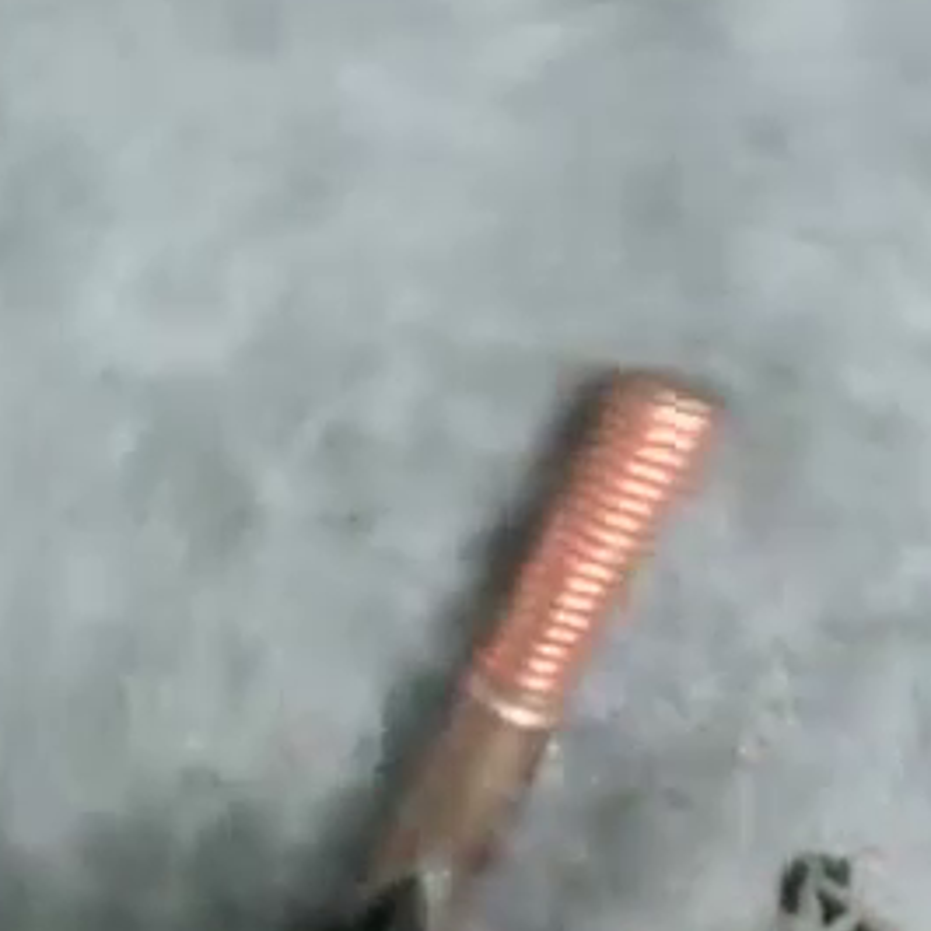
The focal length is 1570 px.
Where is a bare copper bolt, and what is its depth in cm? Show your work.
Position in the image: (635, 463)
Edges: (433, 868), (674, 382)
Size in the image = √((674 − 433)² + (868 − 382)²) = 542 px
True size ≈ 4.8 cm
Depth = focal length × true size / size in the image = 1570 × 4.8 / 542 = 13.9 cm
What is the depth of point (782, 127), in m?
0.121
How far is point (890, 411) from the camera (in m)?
0.128
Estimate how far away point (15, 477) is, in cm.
13.5
